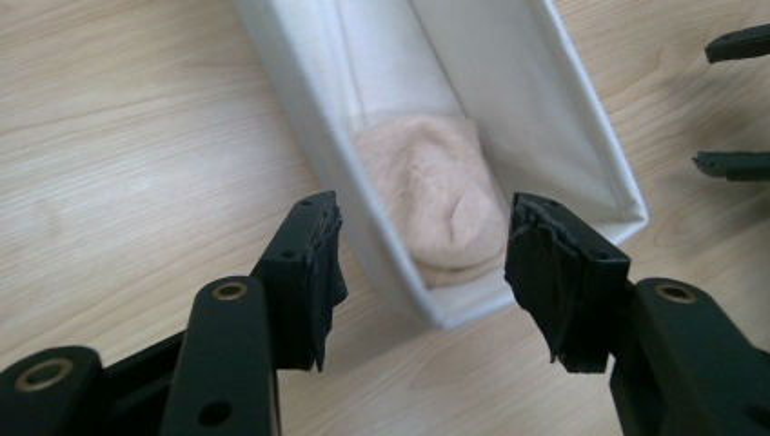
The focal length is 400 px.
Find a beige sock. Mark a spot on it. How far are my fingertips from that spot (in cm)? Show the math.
Where the fingertips would meet: pixel (418, 244), depth ≈ 11.4 cm
Beige sock: pixel (420, 149), depth ≈ 20.1 cm
Forward = object depth - fingertip depth = 20.1 - 11.4 = 8.7 cm
Right of the fingertips ≈ 0.8 cm
Down from the fingertips ≈ -4.2 cm
Straight-line distance = √(forward² + right² + down²) = √(8.7² + 0.8² + (-4.2)²) = 9.7 cm
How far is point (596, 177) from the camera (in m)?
0.17
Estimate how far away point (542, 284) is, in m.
0.09
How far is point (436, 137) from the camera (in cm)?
20.8
